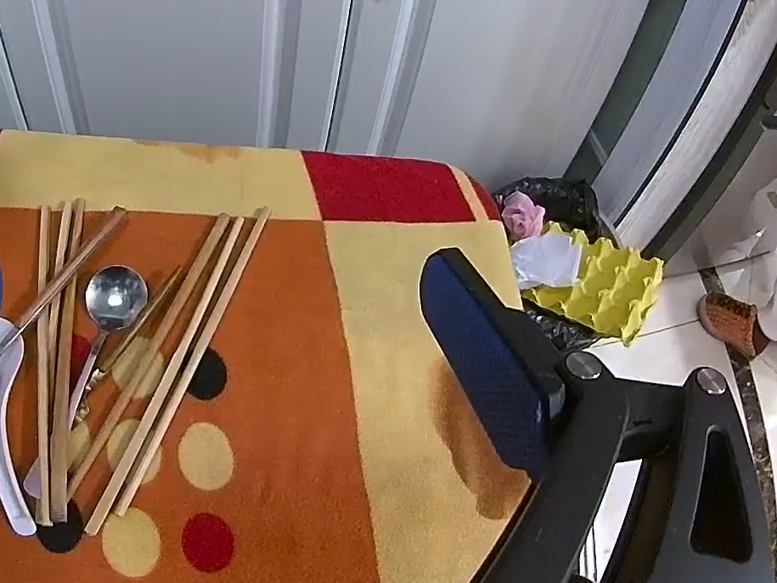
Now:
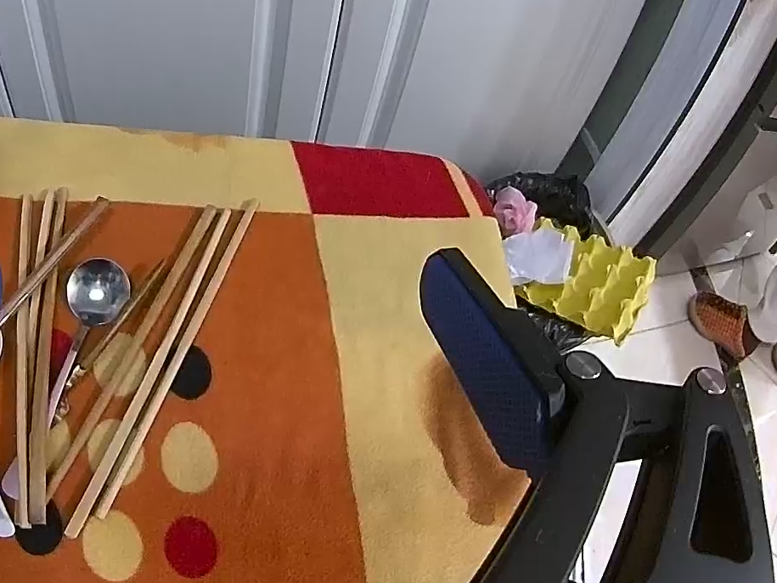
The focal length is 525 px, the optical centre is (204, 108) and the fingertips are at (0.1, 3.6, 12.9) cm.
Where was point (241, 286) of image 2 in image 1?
[254, 291]
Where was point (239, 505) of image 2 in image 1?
[255, 501]
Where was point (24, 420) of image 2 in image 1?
[45, 422]
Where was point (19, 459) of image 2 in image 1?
[40, 459]
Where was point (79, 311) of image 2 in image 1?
[98, 316]
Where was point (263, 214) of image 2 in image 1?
[275, 221]
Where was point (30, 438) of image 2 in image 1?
[51, 439]
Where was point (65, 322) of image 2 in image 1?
[85, 327]
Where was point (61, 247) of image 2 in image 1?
[80, 255]
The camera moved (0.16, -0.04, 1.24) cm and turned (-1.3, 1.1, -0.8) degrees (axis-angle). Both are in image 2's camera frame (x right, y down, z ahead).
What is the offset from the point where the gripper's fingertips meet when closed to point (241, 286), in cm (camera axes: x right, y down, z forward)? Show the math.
Match in image 1: (254, 291)
Lens distortion: small
Corrected for the turn = (254, 291) rotated by (1.3, -1.1, 0.8) degrees = (241, 278)
Parallax in y = 278 − 286 = -8 px, too small to triangulate
Depth ≈ 31.9 cm
Right of the camera ≈ 2.3 cm
Down from the camera ≈ 11.3 cm
Offset = (right, down, depth) − fingertips = (2.3, 11.3, 31.9) − (0.1, 3.6, 12.9) = (2.2, 7.7, 19.0) cm
Would the fingertips close on that exact spot? no
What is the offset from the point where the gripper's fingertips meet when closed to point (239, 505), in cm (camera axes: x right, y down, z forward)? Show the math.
Match in image 1: (255, 501)
Lens distortion: noticeable, but triangulation still works here
Corrected for the turn = (255, 501) rotated by (1.3, -1.1, 0.8) degrees = (239, 483)
Parallax in y = 483 − 505 = -22 px
Pixels from centre = 483 − 108 = 375 px
Depth = (focal length × move down − pixels from centre × move ahead) / parallax = (525 × (-0.04) − 375 × 1.24) / (-22) = (-21 − 465) / (-22) = -486 / (-22) = 22.1 cm
Right of the camera ≈ 1.8 cm
Down from the camera ≈ 21.2 cm
Offset = (right, down, depth) − fingertips = (1.8, 21.2, 22.1) − (0.1, 3.6, 12.9) = (1.7, 17.6, 9.2) cm
Would the fingertips close on that exact spot? no
